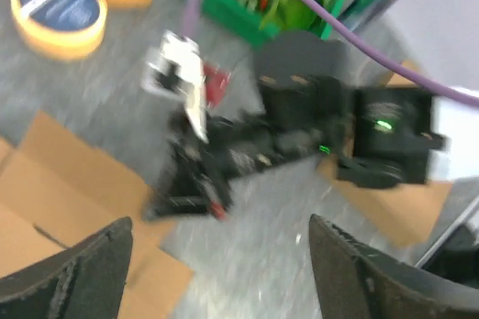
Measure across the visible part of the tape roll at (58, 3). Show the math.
Physical span ~ 10.7 cm
Opposite edges: (12, 12), (106, 12)
Apparent span = 106 - 12 = 94 px
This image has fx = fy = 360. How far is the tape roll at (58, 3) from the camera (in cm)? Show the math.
Depth = focal length * physical span / apparent span = 360 * 10.7 / 94 = 41.0 cm
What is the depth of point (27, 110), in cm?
42.4
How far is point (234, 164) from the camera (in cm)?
31.9
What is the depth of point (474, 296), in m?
0.07
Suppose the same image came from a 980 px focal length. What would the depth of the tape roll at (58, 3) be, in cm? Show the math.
Depth = focal length * physical span / apparent span = 980 * 10.7 / 94 = 111.6 cm
